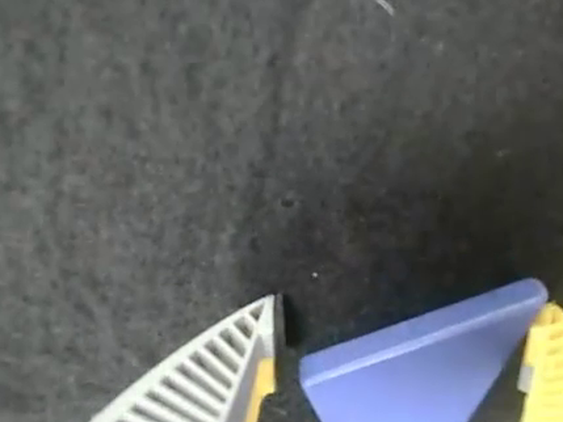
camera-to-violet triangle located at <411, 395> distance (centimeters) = 10.5
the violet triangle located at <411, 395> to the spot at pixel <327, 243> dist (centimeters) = 3.2
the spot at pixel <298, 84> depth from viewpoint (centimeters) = 8.7
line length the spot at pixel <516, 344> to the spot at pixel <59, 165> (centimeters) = 8.1
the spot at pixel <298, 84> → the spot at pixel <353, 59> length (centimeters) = 0.9
